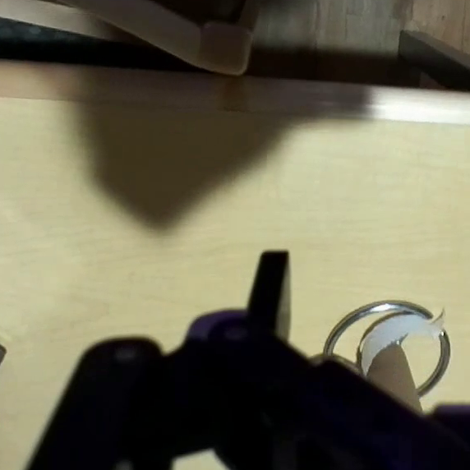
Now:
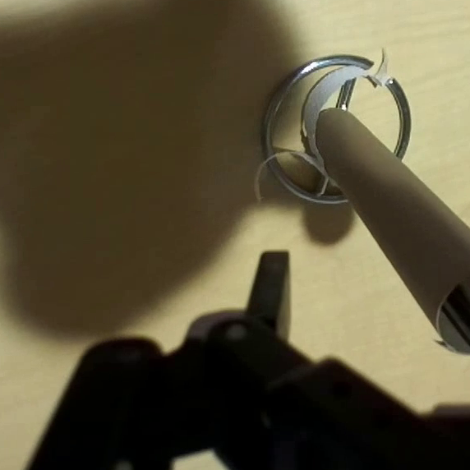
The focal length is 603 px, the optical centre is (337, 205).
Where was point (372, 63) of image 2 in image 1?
[432, 316]
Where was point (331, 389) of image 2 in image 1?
on the gripper
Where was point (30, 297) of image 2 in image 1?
hidden
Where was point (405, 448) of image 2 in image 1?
on the gripper
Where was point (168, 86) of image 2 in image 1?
hidden
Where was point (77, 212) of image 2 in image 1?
hidden
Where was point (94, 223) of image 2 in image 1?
hidden
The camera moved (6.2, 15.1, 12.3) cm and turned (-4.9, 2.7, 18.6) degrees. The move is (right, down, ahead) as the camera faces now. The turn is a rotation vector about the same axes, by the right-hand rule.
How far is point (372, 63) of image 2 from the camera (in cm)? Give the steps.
Match in image 1: (432, 316)
Lens distortion: small
Corrected for the turn = (432, 316) rotated by (4.9, -2.7, -18.6) degrees = (424, 233)
Shift in y = 233 - 63 = 170 px
Pixels from centre = 233 - 205 = 28 px
Depth = (focal length · move down - pixels from centre · move ahead) / shift = (603 · 15.1 - 28 · 12.3) / 170 = (9105.3 - 344.4) / 170 = 8760.9 / 170 = 51.5 cm
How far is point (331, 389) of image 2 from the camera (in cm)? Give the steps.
Match in image 1: it moves with the camera, so can't triangulate
Depth ≈ 9.2 cm
